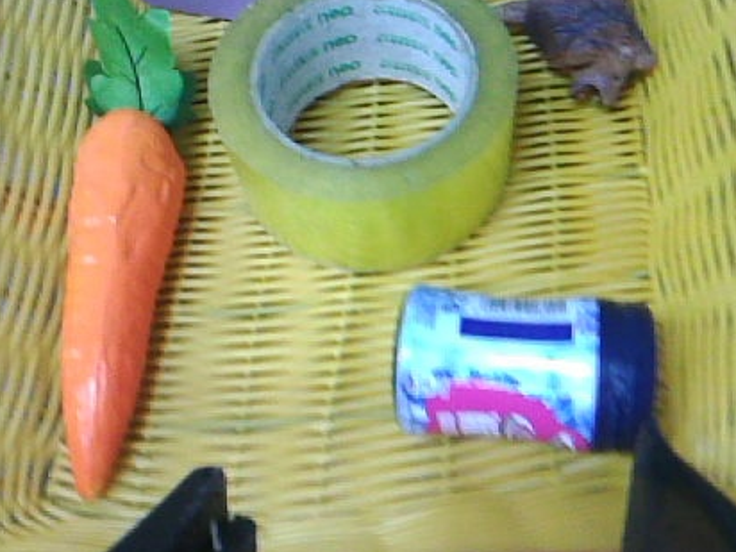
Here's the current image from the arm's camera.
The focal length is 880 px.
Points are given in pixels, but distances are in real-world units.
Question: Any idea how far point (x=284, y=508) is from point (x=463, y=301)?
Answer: 9 centimetres

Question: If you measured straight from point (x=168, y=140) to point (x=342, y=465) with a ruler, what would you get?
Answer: 14 centimetres

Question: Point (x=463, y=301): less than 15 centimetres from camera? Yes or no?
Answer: no

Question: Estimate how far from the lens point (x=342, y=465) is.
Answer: 30 centimetres

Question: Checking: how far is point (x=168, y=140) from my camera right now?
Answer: 35 centimetres

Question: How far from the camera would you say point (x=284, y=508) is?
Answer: 30 centimetres

